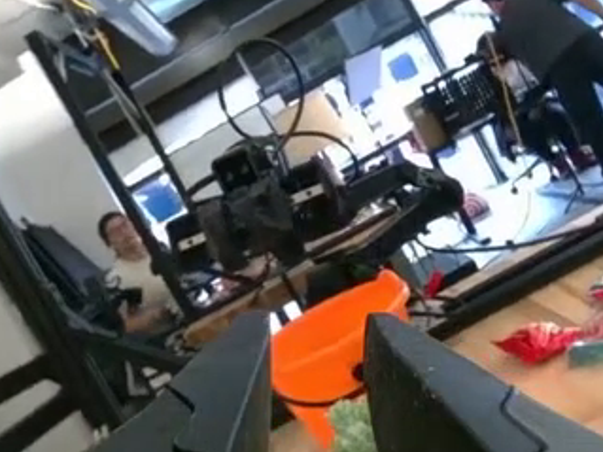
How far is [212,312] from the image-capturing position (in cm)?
199.5

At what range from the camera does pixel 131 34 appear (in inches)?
182.22

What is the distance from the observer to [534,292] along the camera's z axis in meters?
0.77

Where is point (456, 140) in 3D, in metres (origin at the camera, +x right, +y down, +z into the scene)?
(1.083, -0.595, 4.405)

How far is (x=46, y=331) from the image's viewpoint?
29.72 inches

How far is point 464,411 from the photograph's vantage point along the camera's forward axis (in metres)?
0.07

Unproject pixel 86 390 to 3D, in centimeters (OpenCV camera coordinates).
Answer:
(-27.3, 20.8, 76.4)

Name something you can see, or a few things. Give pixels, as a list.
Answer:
- person (571, 44)

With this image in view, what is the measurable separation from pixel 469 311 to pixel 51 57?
1989 mm

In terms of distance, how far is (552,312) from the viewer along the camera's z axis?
2.245 ft

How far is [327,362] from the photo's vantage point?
1.649 feet

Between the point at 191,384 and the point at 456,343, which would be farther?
the point at 456,343

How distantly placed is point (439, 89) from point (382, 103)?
0.59 m

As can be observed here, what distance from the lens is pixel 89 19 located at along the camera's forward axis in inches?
180.97

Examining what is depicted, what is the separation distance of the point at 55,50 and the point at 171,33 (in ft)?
9.04

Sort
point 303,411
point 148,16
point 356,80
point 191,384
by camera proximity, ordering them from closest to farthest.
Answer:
point 191,384, point 303,411, point 148,16, point 356,80

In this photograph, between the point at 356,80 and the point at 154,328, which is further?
the point at 356,80

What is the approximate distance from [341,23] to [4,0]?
2.44 m
